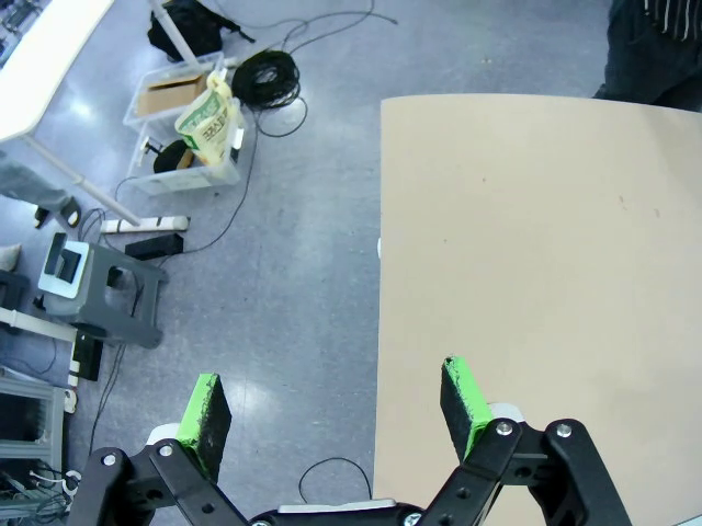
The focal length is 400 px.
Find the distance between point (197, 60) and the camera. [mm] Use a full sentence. The camera sees point (197, 60) at a depth of 1806 mm.
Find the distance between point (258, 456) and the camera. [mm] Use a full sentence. The camera sees point (258, 456) at a depth of 1334 mm.
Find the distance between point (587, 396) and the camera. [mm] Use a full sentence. The camera sees point (587, 396) at a depth of 367 mm.
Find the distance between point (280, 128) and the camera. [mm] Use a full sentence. The camera sees point (280, 128) at a depth of 1696 mm.
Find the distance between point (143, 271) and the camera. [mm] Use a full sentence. The camera sees point (143, 271) at a depth of 1552 mm.
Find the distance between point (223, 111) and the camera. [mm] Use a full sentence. The camera sees point (223, 111) at a depth of 1452 mm.
